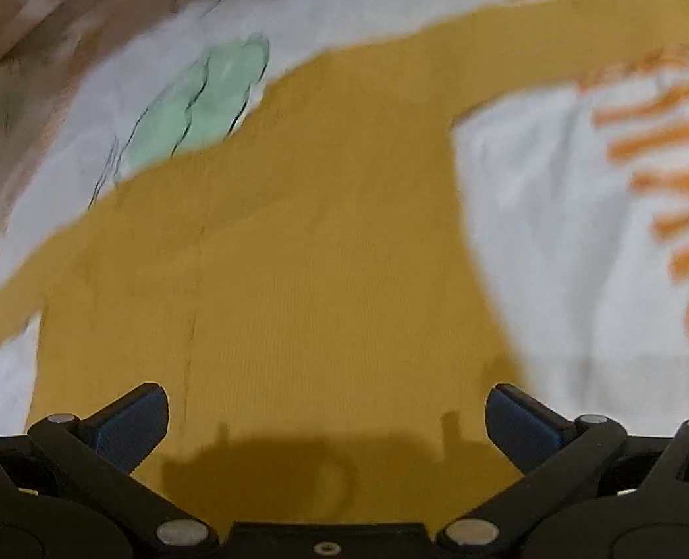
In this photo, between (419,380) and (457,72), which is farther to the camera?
(457,72)

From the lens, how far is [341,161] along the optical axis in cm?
33.1

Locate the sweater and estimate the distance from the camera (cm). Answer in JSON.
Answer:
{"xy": [312, 265], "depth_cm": 28.9}

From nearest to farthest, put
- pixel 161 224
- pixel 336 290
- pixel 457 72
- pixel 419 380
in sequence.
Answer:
pixel 419 380 < pixel 336 290 < pixel 457 72 < pixel 161 224

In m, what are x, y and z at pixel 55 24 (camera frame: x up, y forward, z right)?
(0.688, 1.026, -0.772)

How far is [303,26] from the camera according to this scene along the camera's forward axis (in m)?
0.513

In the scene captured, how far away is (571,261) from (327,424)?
0.139 m

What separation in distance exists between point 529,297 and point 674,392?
8.1cm

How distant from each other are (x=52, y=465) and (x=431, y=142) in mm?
283

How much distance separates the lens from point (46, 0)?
0.953 meters

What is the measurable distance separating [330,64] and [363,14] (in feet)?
0.355

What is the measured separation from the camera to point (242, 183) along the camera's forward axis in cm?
37.4

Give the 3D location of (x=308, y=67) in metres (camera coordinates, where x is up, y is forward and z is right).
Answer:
(0.194, 0.422, -0.032)

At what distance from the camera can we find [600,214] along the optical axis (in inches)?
8.77

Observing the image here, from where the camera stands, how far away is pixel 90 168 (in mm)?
588

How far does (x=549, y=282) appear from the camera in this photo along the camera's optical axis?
0.216 meters

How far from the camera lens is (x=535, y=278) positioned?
220 mm

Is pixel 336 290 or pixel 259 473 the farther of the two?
pixel 336 290
